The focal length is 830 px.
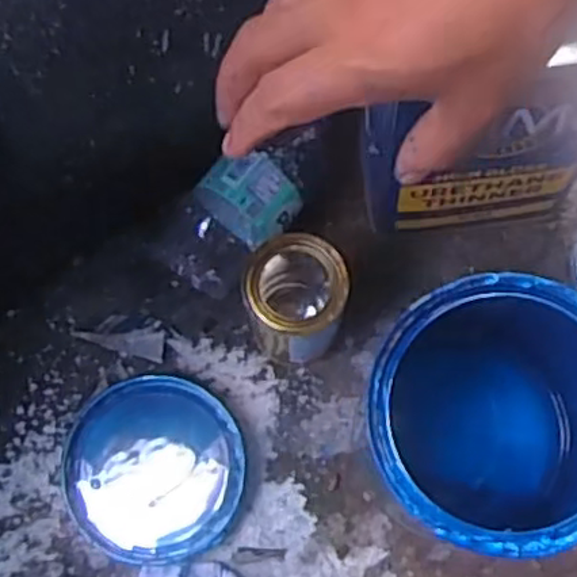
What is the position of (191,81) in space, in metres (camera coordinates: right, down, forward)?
(-0.066, -0.140, 0.574)

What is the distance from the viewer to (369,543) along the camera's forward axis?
2.117 feet

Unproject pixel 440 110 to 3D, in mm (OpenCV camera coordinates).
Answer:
(59, -69, 324)

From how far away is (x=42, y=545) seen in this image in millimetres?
659

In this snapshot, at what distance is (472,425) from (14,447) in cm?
37.5

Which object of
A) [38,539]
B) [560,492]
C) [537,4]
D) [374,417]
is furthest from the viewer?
[38,539]

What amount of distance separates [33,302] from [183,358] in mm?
138

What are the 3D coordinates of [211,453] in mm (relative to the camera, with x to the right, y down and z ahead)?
(-62, 133, 661)

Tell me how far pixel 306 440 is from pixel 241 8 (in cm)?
33.4

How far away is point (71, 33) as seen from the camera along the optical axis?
1.509 feet

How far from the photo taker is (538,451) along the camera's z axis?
625mm

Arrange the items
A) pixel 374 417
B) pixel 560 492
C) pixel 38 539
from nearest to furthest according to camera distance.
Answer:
pixel 374 417 → pixel 560 492 → pixel 38 539

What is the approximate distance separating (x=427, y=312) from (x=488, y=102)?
199 millimetres

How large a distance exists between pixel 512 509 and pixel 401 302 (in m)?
0.198

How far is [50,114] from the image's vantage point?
511 mm

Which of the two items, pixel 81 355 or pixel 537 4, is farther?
pixel 81 355

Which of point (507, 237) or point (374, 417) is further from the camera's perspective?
point (507, 237)

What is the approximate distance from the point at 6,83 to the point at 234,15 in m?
0.155

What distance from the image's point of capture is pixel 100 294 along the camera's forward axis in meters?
0.712

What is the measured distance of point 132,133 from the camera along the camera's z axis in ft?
1.932

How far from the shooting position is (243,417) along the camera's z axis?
68.2 centimetres

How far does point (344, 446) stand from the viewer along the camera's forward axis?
66.7 cm

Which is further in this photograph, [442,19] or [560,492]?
[560,492]
